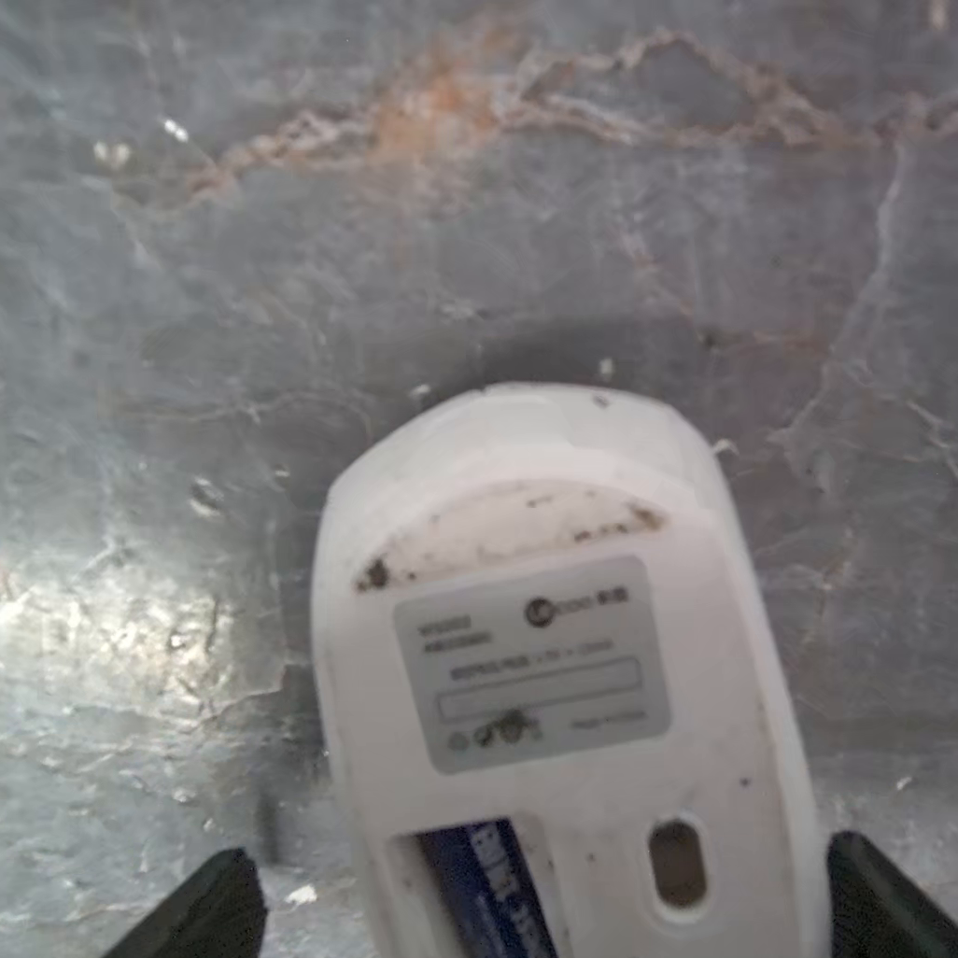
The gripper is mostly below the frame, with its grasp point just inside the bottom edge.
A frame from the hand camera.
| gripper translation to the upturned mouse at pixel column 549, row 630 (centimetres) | right 0.2, up 4.8, back 0.4 |
